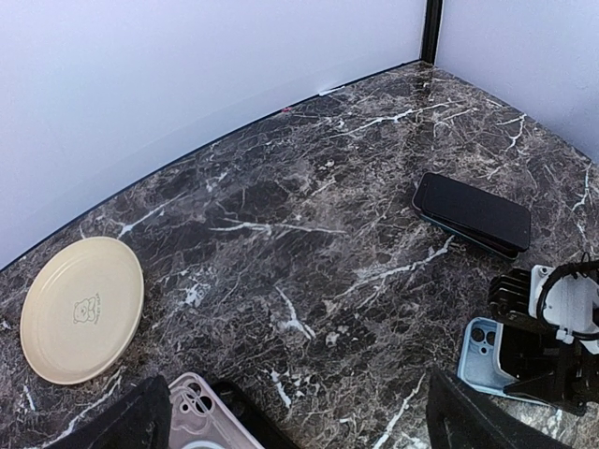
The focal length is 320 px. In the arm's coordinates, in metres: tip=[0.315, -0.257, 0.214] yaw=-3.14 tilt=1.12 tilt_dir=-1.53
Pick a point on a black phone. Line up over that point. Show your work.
Black phone: at (473, 214)
Going straight down, the gripper lands at: (315, 431)
Error right in the picture: about 0.201 m
Error up in the picture: about 0.216 m
Picture right, in the arm's axes = (cos(yaw), sin(yaw)) = (cos(-3.14), sin(-3.14)) = (-1.000, -0.002)
Picture up, in the arm's axes = (-sin(yaw), cos(yaw)) = (0.002, -1.000)
Move = error right * picture right + error up * picture up = 0.201 * (-1.000, -0.002) + 0.216 * (0.002, -1.000) = (-0.201, -0.216) m
Target = tip + move = (0.315, -0.257) + (-0.201, -0.216) = (0.114, -0.473) m
Distance to move = sqrt((-0.201)^2 + (-0.216)^2) = 0.295 m
Lined up to begin with (within 0.02 m)? 0.295 >= 0.02, so no
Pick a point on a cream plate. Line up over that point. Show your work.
Cream plate: at (82, 309)
Going straight down, the gripper lands at: (315, 431)
Error right in the picture: about -0.284 m
Error up in the picture: about 0.118 m
Picture right, in the arm's axes = (cos(yaw), sin(yaw)) = (cos(-3.14), sin(-3.14)) = (-1.000, -0.002)
Picture up, in the arm's axes = (-sin(yaw), cos(yaw)) = (0.002, -1.000)
Move = error right * picture right + error up * picture up = -0.284 * (-1.000, -0.002) + 0.118 * (0.002, -1.000) = (0.284, -0.117) m
Target = tip + move = (0.315, -0.257) + (0.284, -0.117) = (0.599, -0.374) m
Distance to move = sqrt(0.284^2 + (-0.117)^2) = 0.307 m
Lined up to begin with (within 0.02 m)? 0.307 >= 0.02, so no
